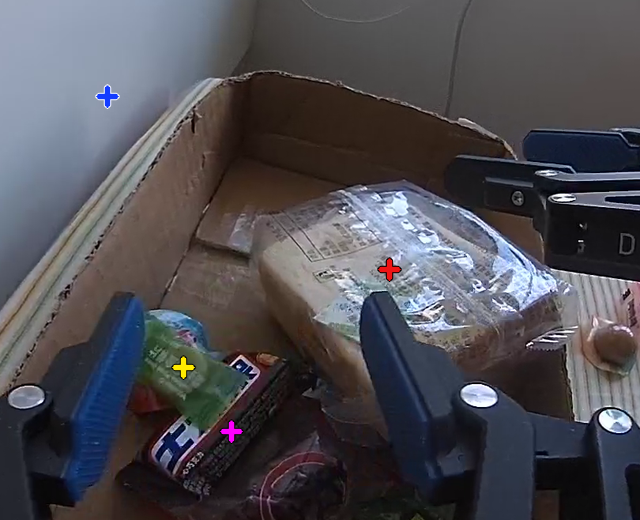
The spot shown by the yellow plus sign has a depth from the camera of 16.6 centimeters.
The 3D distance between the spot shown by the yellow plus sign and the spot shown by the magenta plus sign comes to 3.0 centimeters.
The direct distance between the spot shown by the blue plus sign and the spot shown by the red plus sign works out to 21.3 centimeters.
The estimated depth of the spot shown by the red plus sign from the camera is 17.2 centimeters.
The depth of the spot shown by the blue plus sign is 27.2 centimeters.
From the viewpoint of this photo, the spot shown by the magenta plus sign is 15.2 centimeters away.
